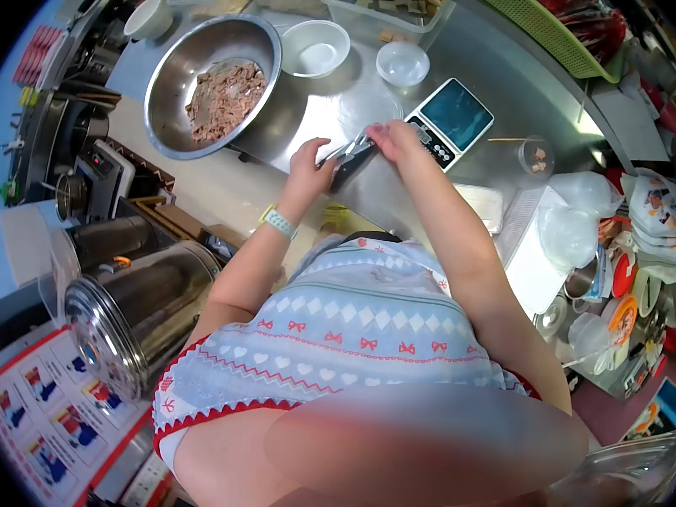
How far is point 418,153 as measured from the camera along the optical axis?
15.24 inches

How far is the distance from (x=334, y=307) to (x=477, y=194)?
0.45m

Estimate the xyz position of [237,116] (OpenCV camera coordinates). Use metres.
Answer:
(-0.249, -0.335, 0.539)

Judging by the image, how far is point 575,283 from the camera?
1.639 feet

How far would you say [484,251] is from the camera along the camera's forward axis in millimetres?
327

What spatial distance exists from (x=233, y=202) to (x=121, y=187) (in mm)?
754

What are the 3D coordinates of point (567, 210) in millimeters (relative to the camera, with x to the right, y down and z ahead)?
(472, -91, 374)

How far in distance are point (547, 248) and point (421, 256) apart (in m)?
0.29

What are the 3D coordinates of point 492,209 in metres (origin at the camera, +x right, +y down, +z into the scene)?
(0.363, -0.106, 0.529)

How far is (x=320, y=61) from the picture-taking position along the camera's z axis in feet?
1.68

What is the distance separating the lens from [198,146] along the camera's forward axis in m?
0.56

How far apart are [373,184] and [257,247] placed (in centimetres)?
30.0

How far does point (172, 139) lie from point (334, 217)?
0.91 meters

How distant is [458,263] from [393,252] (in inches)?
6.20

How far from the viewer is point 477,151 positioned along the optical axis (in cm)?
52.0

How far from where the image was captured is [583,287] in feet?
1.60

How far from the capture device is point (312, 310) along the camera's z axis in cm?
26.9

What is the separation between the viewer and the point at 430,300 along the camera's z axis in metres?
0.28
